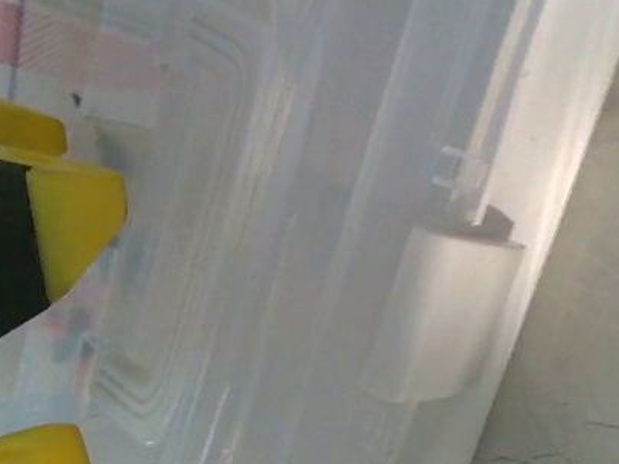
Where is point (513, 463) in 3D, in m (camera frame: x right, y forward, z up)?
(0.075, 0.216, -0.085)

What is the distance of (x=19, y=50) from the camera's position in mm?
825

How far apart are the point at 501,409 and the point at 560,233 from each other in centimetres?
7.0

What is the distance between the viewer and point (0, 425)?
0.654 metres

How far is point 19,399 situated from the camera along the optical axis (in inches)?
24.32

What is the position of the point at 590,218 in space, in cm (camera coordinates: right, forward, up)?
(9.8, 20.2, 0.5)

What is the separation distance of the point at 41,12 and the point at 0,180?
0.681m

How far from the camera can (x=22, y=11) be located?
819 mm

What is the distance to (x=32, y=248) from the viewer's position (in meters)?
0.147

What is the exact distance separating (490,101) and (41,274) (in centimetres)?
12.2

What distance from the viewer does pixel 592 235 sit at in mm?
201

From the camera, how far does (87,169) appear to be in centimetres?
16.5

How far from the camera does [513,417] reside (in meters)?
0.217

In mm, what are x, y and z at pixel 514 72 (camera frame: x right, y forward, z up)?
(54, 154, 42)

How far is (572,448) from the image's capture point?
20.0 cm

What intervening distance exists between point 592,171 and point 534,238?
1.33 inches
